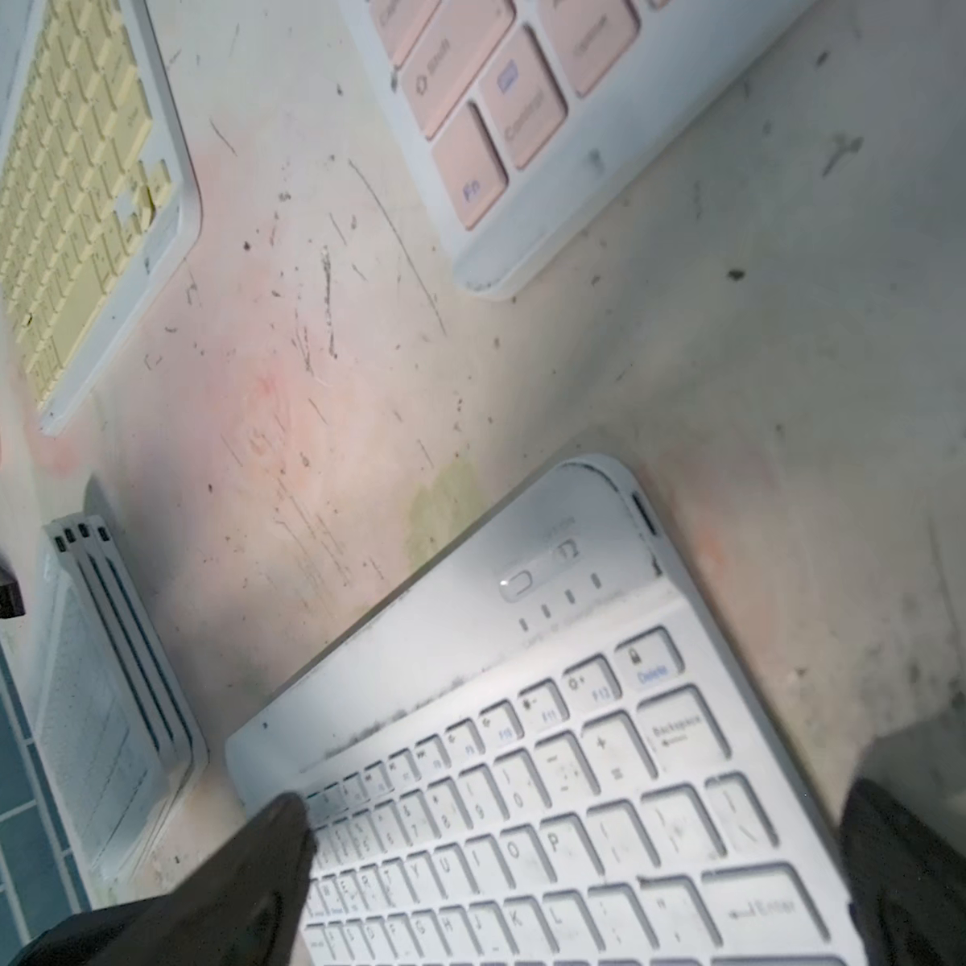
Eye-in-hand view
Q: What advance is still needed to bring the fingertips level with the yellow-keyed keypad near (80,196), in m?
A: Approx. 0.201 m.
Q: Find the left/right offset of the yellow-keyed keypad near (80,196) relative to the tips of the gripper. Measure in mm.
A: 212 mm to the left.
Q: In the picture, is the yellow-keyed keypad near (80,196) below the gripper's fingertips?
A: No.
